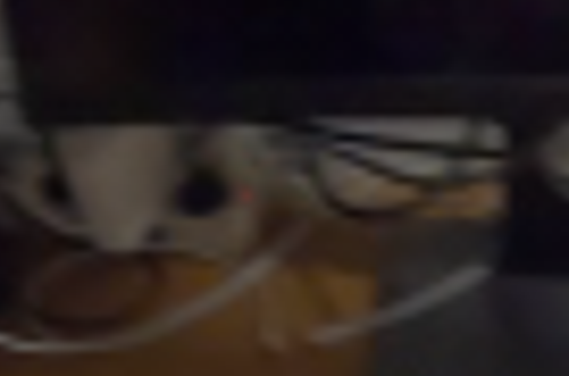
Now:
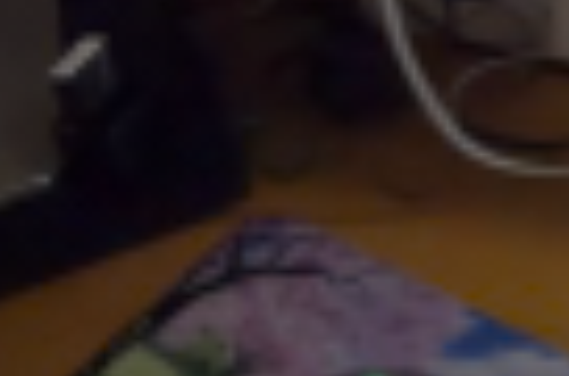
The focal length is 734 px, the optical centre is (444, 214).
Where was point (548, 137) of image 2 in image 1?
[105, 316]
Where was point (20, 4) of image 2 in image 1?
out of view
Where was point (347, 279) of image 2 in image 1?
out of view
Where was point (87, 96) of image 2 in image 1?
out of view
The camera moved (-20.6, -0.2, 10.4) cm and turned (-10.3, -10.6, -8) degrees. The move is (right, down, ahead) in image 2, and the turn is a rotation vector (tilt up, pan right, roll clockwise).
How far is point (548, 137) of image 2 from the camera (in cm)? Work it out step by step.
Match in image 1: (105, 316)
Lens distortion: too large to triangulate
Estimated depth ≈ 40.6 cm
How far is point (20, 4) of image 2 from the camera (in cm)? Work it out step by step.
Match in image 1: out of view, so can't triangulate
Estimated depth ≈ 41.3 cm
